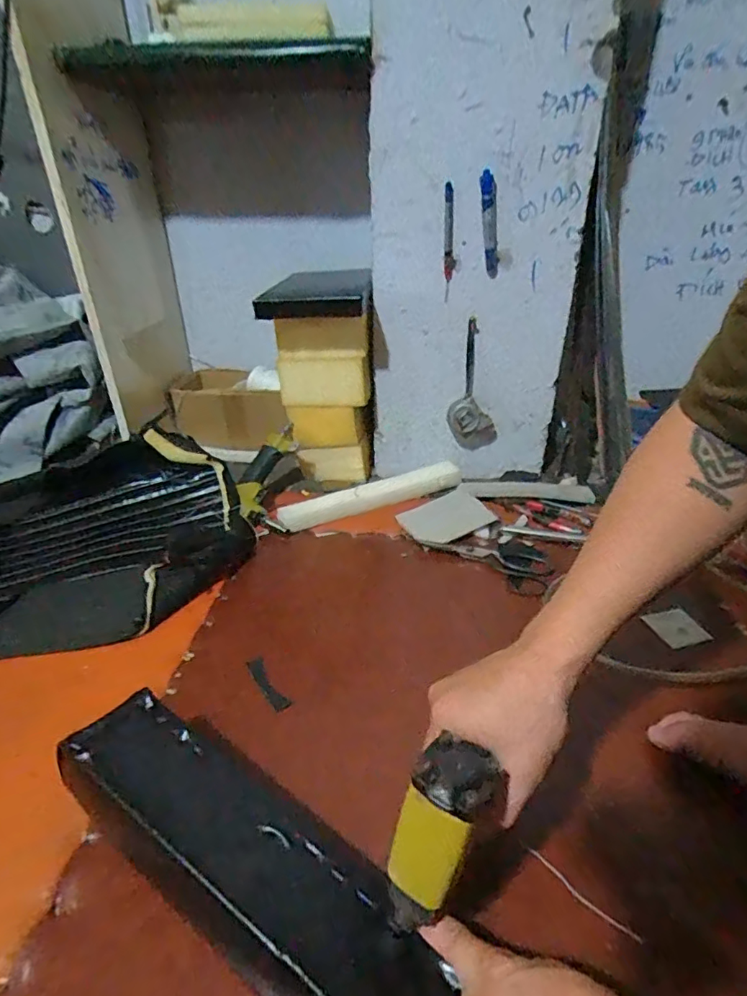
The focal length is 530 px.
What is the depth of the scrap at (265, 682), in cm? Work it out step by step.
Endpoints: (250, 660), (284, 710)
Actual span ≈ 7.2 cm
Span in the image = √((284 − 250)² + (710 − 660)²) = 60 px
Distance = focal length × actual span ÷ span in the image = 530 × 7.2 ÷ 60 = 63.6 cm
